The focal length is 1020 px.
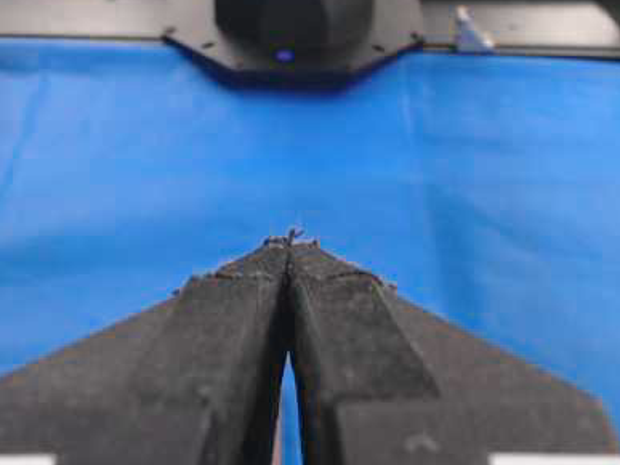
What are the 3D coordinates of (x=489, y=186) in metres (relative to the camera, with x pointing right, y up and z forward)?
(0.115, 0.029, 0.657)

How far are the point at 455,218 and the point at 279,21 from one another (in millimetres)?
223

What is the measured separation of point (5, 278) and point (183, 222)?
111mm

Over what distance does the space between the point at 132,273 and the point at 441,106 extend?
0.917ft

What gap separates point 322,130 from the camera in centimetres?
70.4

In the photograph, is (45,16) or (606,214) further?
(45,16)

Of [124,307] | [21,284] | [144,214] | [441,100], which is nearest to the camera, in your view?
[21,284]

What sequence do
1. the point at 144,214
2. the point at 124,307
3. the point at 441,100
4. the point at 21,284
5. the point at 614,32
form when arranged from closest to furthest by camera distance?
1. the point at 21,284
2. the point at 124,307
3. the point at 144,214
4. the point at 441,100
5. the point at 614,32

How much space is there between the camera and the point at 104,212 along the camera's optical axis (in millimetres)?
618

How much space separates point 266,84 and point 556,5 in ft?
0.959

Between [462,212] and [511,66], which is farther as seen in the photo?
[511,66]

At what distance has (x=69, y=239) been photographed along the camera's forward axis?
1.951ft

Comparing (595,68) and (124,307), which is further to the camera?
(595,68)

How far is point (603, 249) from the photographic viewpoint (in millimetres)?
608

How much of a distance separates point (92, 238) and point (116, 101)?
161mm

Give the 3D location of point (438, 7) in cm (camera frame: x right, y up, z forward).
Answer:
(11.0, 19.3, 87.5)

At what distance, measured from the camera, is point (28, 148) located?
0.673 m

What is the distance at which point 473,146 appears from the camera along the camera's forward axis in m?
0.696

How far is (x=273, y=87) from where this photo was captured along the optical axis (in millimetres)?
751

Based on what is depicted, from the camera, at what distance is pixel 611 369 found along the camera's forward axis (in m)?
0.117

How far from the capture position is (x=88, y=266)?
1.886 ft

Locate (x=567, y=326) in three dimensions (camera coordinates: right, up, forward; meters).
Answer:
(0.033, -0.012, 0.131)

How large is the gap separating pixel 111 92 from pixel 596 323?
65.0 cm
